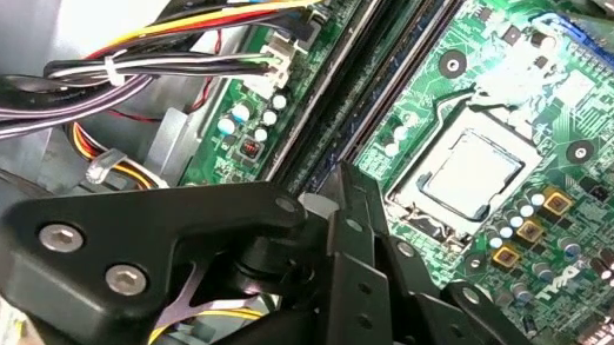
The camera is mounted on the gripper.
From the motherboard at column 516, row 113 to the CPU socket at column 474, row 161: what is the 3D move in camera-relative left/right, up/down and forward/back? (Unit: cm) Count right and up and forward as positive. -1.5, -2.0, 1.1
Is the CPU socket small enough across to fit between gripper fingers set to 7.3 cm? yes
